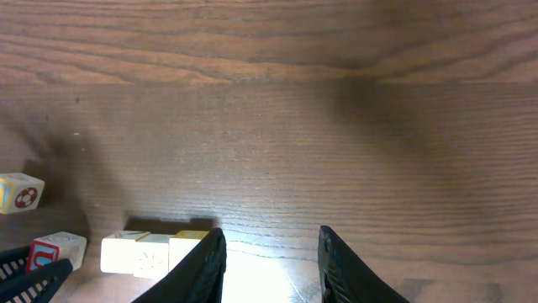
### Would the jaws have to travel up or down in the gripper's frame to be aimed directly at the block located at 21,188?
You'd move down.

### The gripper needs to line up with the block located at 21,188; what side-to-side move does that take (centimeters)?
Looks like 23.1 cm left.

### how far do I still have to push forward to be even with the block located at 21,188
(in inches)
5.6 in.

